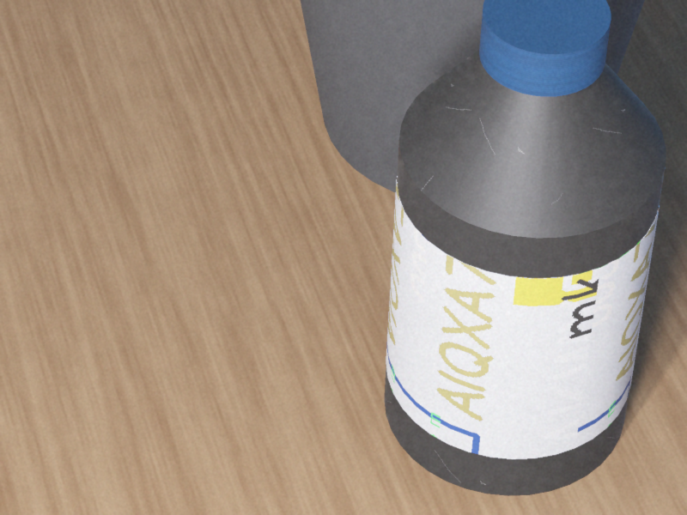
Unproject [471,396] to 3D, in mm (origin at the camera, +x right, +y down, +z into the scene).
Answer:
(32, 35, 644)

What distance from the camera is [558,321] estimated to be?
2.042 feet

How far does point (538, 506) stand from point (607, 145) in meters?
0.112

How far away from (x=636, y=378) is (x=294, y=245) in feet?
0.350

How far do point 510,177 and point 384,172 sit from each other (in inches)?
5.81

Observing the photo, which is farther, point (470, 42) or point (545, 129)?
point (470, 42)

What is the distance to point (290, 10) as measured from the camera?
31.75 inches

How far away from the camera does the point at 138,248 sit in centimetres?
73.0

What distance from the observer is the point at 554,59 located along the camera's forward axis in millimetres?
585

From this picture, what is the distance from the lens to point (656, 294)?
722 millimetres

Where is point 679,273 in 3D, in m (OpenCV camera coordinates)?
(0.096, 0.005, 0.728)

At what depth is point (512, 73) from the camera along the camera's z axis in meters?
0.591

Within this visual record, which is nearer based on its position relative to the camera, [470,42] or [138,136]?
[470,42]

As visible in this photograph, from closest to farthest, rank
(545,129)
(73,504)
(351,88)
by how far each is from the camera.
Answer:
(545,129) → (73,504) → (351,88)

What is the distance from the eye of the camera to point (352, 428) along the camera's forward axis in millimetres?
684

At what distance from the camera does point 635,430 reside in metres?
0.686

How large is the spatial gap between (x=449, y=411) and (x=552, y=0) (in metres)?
0.116

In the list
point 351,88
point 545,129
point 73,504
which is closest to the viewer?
point 545,129

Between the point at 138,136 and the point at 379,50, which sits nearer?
the point at 379,50

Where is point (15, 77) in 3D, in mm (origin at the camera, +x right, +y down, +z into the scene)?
(-101, -55, 780)

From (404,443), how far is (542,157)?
0.112m

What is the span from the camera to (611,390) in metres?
0.655
